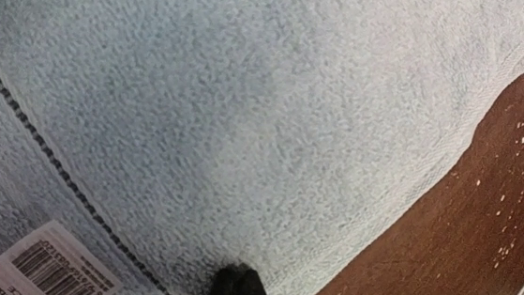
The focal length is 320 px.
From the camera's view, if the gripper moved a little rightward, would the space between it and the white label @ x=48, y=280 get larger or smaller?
Larger
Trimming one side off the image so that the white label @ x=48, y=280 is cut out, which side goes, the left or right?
Left
